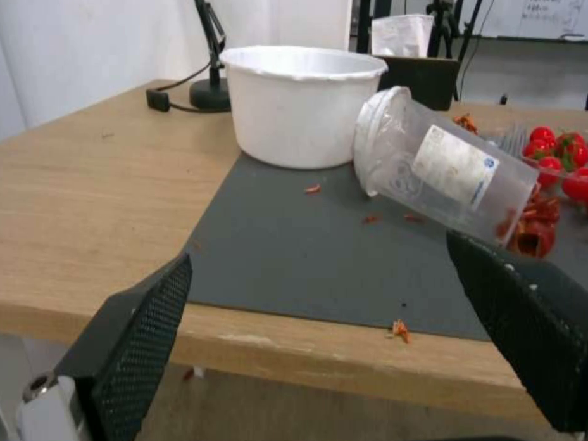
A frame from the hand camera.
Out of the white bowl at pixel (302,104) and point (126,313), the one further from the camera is the white bowl at pixel (302,104).
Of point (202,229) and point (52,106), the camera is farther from point (52,106).
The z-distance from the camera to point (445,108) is 660 mm.
